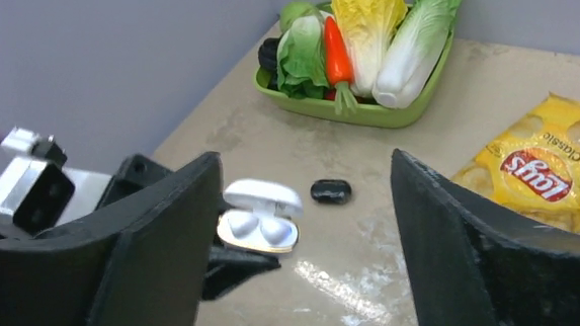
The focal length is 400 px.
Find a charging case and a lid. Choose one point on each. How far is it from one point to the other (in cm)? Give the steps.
Charging case: pixel (260, 226), depth ≈ 25.4 cm
Lid: pixel (271, 196), depth ≈ 25.0 cm
Gap across the image ≈ 2.1 cm
Depth gap = 25.4 - 25.0 = 0.4 cm
Straight-line distance = √(gap across the image² + depth gap²) = √(2.1² + 0.4²) = 2.1 cm
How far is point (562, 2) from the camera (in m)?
0.637
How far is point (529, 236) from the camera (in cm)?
6.8
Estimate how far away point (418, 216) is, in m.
0.109
